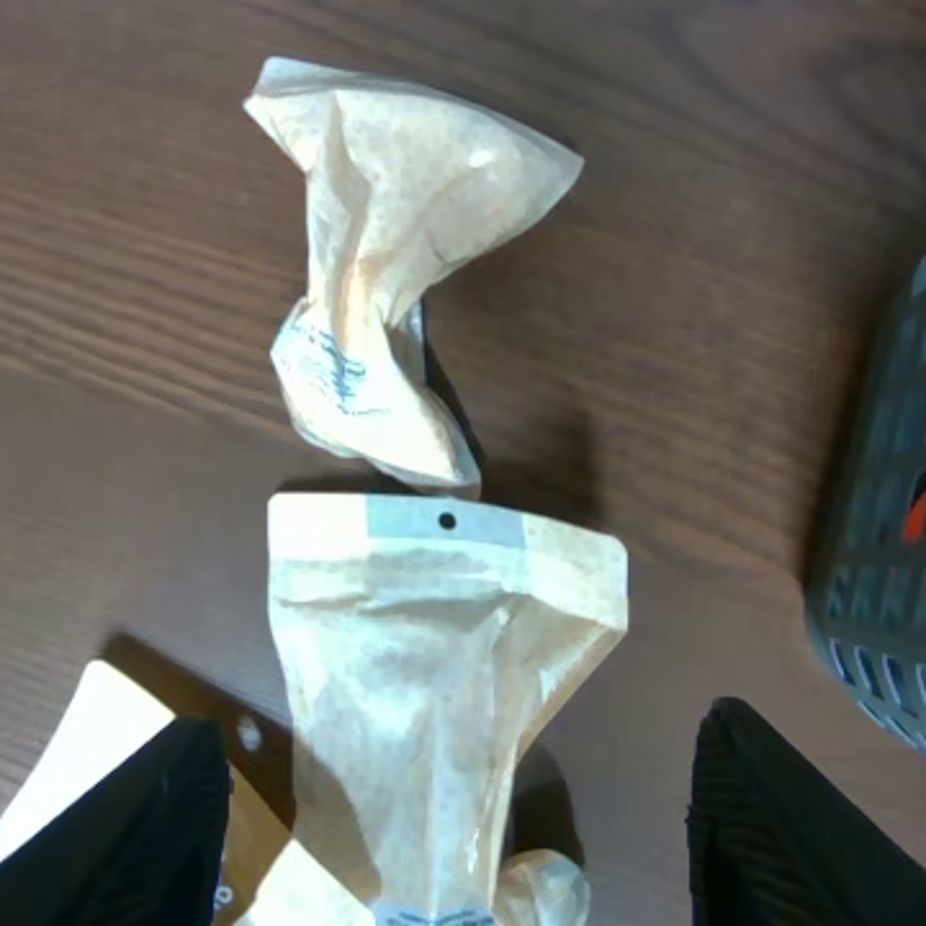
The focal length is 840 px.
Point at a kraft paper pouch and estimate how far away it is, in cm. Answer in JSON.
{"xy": [438, 178], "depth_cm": 35.0}
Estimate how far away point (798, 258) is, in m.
0.394
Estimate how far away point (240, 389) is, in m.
0.382
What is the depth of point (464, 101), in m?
0.361
